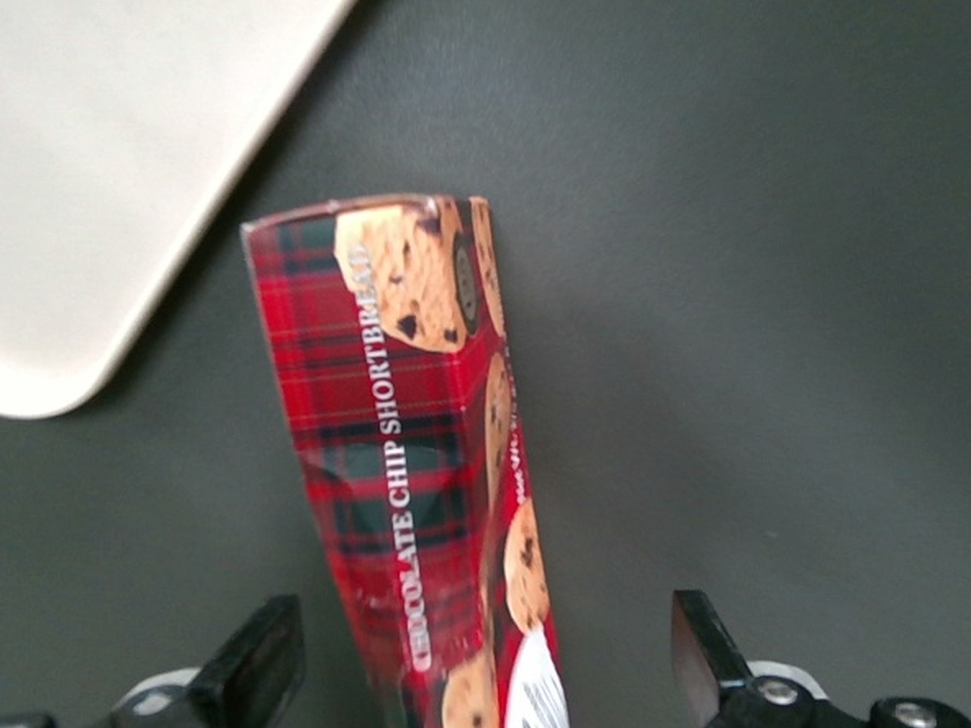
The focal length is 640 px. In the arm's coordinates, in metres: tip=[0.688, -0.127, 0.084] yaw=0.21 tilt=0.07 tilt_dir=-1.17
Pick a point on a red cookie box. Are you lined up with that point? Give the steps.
Red cookie box: pixel (418, 483)
Where the gripper would land: (481, 594)
Gap right in the picture ≈ -0.011 m
Gap up in the picture ≈ 0.040 m
Picture right, in the arm's axes = (cos(yaw), sin(yaw)) = (cos(0.21), sin(0.21)) = (0.978, 0.208)
Picture up, in the arm's axes = (-sin(yaw), cos(yaw)) = (-0.208, 0.978)
Move = gap right * picture right + gap up * picture up = -0.011 * (0.978, 0.208) + 0.040 * (-0.208, 0.978) = (-0.019, 0.037) m
New position = tip + move = (0.688, -0.127) + (-0.019, 0.037) = (0.669, -0.090) m
Distance to move = sqrt((-0.019)^2 + 0.037^2) = 0.042 m
Lined up (within 0.02 m)? 0.042 >= 0.02, so no
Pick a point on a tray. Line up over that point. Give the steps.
Tray: pixel (131, 170)
Where the gripper would land: (481, 594)
Gap right in the picture ≈ -0.102 m
Gap up in the picture ≈ 0.110 m
Picture right, in the arm's axes = (cos(yaw), sin(yaw)) = (cos(0.21), sin(0.21)) = (0.978, 0.208)
Picture up, in the arm's axes = (-sin(yaw), cos(yaw)) = (-0.208, 0.978)
Move = gap right * picture right + gap up * picture up = -0.102 * (0.978, 0.208) + 0.110 * (-0.208, 0.978) = (-0.123, 0.086) m
New position = tip + move = (0.688, -0.127) + (-0.123, 0.086) = (0.565, -0.041) m
Distance to move = sqrt((-0.123)^2 + 0.086^2) = 0.150 m
Lined up before the move (within 0.02 m)? 0.150 >= 0.02, so no
